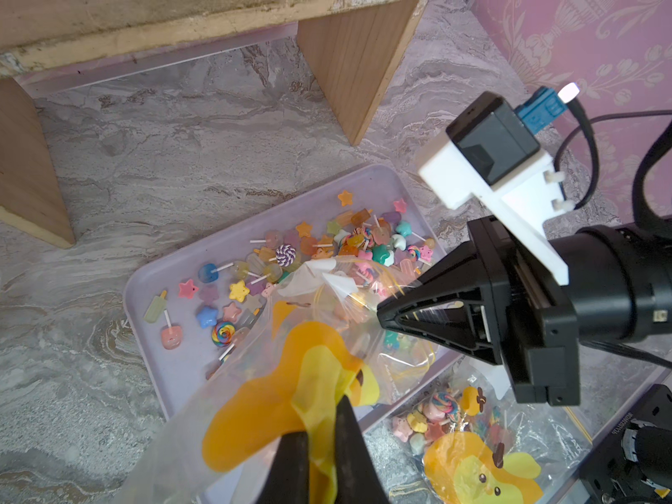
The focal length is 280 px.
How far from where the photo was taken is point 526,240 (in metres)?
0.145

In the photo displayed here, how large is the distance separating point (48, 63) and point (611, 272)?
321 millimetres

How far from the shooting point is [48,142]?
0.327 metres

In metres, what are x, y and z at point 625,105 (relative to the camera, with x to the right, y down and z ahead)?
(0.498, -0.238, 0.512)

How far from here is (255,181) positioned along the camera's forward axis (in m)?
0.379

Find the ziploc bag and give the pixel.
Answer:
(271,349)

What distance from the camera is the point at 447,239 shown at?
42.9cm

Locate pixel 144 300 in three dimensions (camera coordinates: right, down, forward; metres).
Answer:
(-0.215, 0.051, 0.306)

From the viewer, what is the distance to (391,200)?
1.366ft

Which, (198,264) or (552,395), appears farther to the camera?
(198,264)

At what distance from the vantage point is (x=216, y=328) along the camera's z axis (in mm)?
313

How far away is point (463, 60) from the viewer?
54.1 cm

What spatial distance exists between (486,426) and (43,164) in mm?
572

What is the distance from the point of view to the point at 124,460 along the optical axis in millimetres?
272

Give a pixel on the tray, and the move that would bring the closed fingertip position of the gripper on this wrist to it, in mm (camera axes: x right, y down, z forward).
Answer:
(179, 362), offset (-166, 63, 204)

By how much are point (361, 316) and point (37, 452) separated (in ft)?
1.100

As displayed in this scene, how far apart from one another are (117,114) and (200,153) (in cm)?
11.8

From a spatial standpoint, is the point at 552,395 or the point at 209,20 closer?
the point at 552,395

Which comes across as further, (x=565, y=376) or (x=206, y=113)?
(x=206, y=113)
